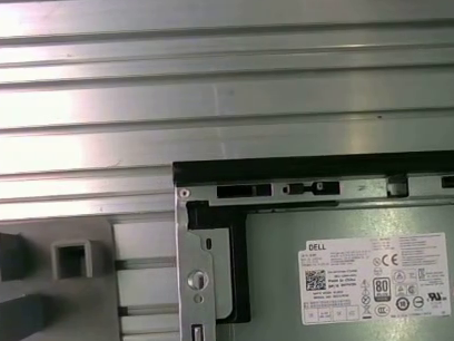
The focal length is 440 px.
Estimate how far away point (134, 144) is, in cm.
38.2
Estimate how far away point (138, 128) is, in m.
0.38
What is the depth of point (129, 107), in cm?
38.2
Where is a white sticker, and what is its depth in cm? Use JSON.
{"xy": [361, 279], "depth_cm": 22.3}
